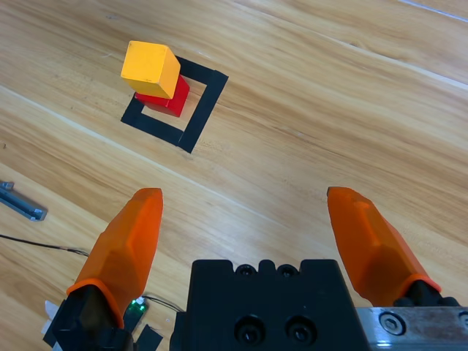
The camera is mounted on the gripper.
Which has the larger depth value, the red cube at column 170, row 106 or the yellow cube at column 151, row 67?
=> The red cube.
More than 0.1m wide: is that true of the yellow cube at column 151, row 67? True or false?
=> False.
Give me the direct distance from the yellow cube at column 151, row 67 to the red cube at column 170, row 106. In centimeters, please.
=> 5.2cm.
